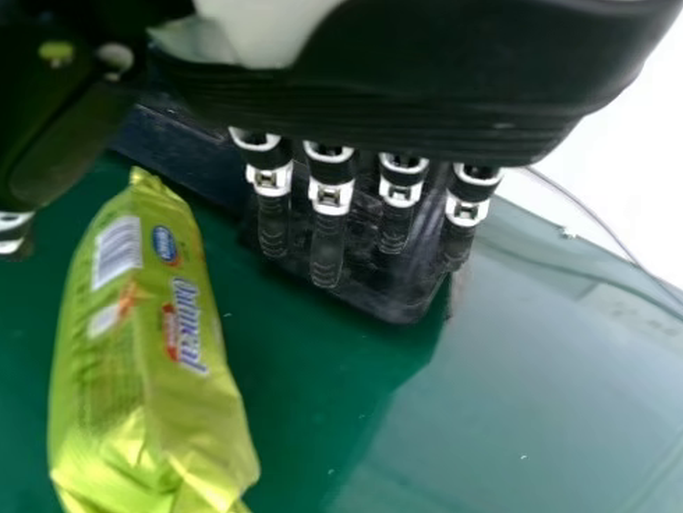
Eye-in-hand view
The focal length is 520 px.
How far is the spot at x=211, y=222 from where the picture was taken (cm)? It's 30.2 cm away.
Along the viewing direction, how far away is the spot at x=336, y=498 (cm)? Depth: 17.1 cm.
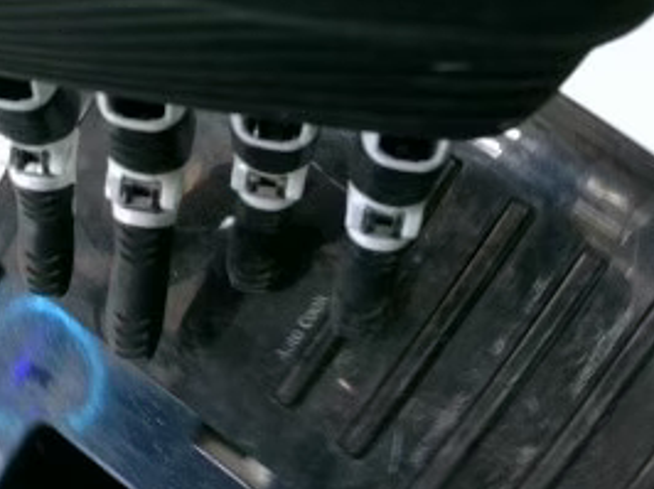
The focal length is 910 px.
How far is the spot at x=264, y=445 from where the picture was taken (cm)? It's 19.6 cm away.
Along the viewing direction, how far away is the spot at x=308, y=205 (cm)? Depth: 19.8 cm.
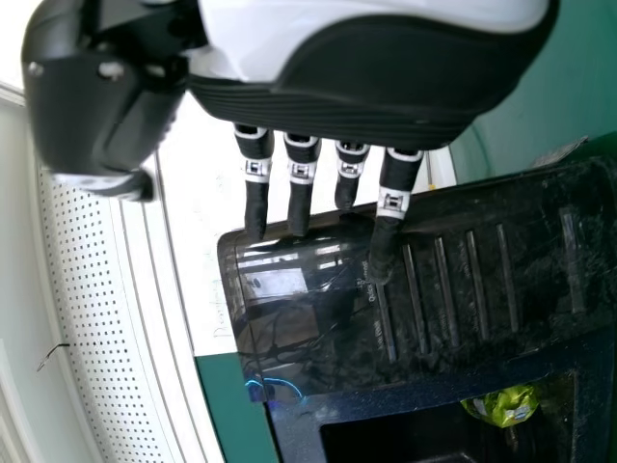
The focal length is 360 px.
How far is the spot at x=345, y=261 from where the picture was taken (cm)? It's 19.4 cm away.
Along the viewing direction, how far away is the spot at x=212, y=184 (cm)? Depth: 64.8 cm.
